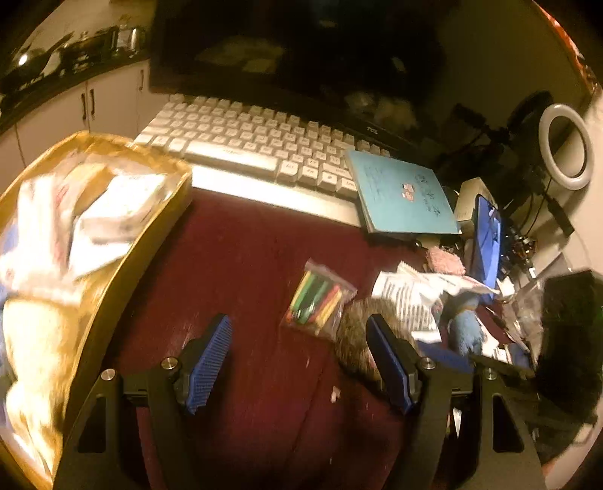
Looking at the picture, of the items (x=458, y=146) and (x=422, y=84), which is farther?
(x=458, y=146)

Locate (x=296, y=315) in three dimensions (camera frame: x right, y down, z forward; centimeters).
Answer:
(-0.2, 4.5, 16.5)

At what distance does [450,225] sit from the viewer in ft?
0.907

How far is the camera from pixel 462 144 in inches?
11.01

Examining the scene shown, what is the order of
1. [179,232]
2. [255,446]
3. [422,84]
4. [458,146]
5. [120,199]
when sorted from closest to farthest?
[255,446] → [120,199] → [179,232] → [422,84] → [458,146]

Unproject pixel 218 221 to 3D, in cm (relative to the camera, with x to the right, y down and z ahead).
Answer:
(-7.2, -2.9, 19.5)

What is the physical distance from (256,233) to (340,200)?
11.6 cm

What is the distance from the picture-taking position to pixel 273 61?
22.3cm

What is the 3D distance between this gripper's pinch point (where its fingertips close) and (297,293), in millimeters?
47

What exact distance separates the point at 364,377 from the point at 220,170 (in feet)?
0.782

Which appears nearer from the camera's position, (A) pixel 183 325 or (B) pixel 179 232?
(A) pixel 183 325

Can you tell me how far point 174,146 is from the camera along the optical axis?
0.209 m

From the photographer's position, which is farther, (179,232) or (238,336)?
(179,232)

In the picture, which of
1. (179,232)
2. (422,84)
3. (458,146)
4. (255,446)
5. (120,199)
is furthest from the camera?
(458,146)

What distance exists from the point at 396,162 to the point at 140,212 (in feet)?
1.010

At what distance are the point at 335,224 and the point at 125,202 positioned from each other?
0.653 feet

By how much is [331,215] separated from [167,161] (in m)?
0.178

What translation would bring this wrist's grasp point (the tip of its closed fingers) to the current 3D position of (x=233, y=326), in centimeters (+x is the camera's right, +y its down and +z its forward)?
(-4.3, 1.4, 1.5)

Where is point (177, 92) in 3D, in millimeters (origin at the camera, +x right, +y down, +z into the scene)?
(-183, -242, 250)

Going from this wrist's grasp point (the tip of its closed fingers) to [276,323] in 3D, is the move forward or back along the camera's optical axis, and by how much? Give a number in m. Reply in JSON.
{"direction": "forward", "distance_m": 0.026}

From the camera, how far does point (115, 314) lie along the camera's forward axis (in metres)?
0.102

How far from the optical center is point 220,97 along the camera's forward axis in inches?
10.46

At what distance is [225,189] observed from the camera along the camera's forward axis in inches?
8.70

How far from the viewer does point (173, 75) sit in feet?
0.745

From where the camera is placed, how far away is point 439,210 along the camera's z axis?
280mm

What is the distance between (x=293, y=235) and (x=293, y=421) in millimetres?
155

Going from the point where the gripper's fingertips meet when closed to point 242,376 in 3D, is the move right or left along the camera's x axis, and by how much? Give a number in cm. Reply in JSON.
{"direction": "left", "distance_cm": 3.5}
